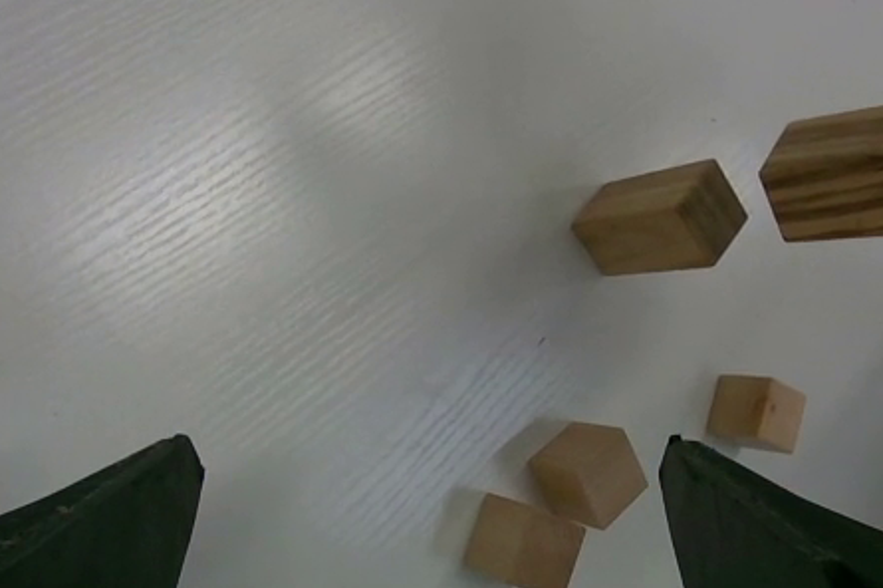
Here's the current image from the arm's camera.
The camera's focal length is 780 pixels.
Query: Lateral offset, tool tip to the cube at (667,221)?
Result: Right: 8.4 cm
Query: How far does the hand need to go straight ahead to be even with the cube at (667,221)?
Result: Around 14.2 cm
